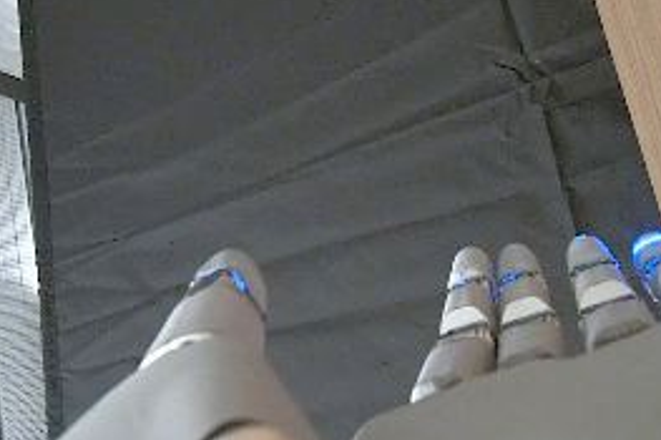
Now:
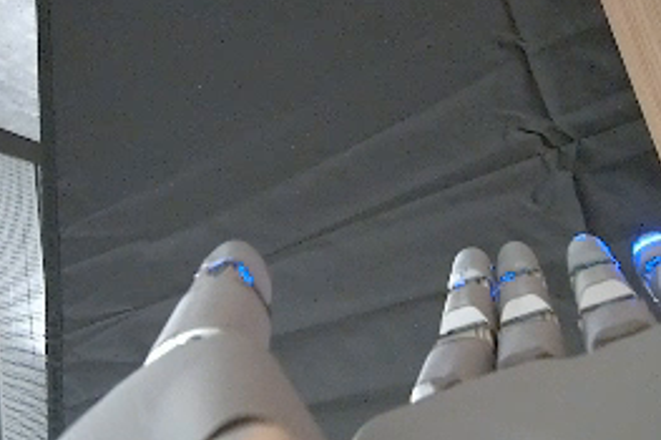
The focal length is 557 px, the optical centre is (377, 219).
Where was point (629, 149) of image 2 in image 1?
[597, 86]
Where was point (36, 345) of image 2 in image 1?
[26, 276]
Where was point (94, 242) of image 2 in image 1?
[80, 174]
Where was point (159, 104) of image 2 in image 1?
[143, 36]
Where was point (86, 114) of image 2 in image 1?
[69, 46]
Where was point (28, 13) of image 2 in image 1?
out of view
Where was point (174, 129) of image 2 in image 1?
[159, 62]
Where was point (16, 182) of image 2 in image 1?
out of view
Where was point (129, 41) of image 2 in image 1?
out of view
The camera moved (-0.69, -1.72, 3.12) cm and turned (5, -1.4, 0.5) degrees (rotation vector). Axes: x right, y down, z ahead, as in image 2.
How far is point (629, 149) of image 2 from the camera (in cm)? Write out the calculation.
Same point in image 1: (597, 86)
Lens distortion: small, but non-square pixels can throw off triangulation
Depth by eye ≈ 56.2 cm
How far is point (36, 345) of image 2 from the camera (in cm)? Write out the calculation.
Same point in image 1: (26, 276)
Lens distortion: small, but non-square pixels can throw off triangulation
Depth by eye ≈ 168.3 cm
